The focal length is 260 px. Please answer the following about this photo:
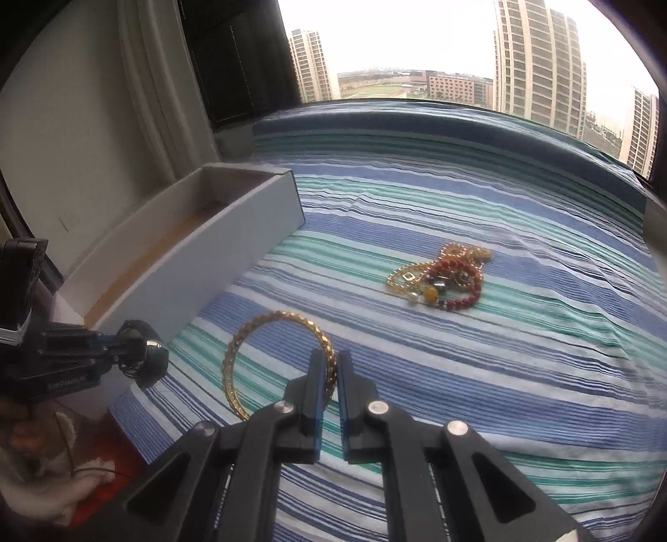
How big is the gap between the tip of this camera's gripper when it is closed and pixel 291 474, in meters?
0.140

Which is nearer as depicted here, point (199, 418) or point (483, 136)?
point (199, 418)

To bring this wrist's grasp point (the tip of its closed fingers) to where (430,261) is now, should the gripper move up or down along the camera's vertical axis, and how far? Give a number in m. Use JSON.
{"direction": "up", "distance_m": 0.069}

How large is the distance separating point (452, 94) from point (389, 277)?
62.2 cm

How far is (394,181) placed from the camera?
0.477 metres

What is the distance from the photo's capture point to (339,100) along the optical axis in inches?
25.76

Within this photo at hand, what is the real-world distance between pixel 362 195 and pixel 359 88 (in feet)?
1.556

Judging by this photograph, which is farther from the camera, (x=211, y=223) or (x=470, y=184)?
(x=470, y=184)

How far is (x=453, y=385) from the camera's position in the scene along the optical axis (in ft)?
0.684

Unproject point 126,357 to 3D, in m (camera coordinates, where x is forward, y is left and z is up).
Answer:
(0.163, 0.175, -0.061)

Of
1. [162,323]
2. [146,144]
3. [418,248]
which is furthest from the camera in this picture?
[146,144]

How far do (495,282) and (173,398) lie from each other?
417mm

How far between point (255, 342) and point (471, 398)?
0.234m

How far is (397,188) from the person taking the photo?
455 millimetres

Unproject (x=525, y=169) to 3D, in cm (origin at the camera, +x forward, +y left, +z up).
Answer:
(41.5, -44.8, 26.9)

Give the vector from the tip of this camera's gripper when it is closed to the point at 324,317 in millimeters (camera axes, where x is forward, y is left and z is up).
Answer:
(158, 7, 2)

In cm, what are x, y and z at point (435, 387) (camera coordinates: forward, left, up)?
(21.1, -9.8, -9.4)

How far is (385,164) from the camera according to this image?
21.33 inches

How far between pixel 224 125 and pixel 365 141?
24.32 inches

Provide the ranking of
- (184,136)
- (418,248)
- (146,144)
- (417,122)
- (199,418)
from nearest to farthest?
1. (199,418)
2. (418,248)
3. (417,122)
4. (184,136)
5. (146,144)

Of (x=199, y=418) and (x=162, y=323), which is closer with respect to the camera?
(x=199, y=418)

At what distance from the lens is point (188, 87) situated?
1.815 feet

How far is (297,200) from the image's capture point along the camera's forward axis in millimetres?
382

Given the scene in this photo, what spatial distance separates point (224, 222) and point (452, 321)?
0.967 ft

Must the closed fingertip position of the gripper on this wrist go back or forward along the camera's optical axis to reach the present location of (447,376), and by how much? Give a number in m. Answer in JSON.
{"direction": "forward", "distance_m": 0.087}

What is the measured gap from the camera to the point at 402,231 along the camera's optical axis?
366 mm

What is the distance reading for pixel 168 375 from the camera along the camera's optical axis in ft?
0.845
